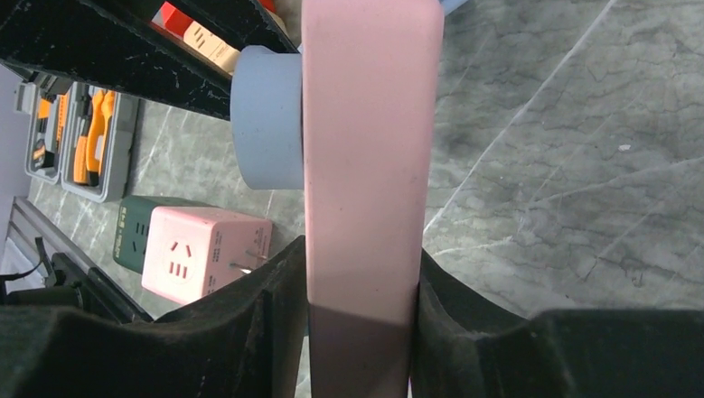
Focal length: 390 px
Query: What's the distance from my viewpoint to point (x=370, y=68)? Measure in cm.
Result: 7.5 cm
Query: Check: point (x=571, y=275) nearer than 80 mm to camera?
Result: no
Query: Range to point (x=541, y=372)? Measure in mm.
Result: 33 mm
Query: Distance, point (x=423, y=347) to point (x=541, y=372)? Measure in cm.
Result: 5.1 cm
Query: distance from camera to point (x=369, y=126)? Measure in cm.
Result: 7.9 cm
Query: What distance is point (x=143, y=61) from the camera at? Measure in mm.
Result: 93 mm
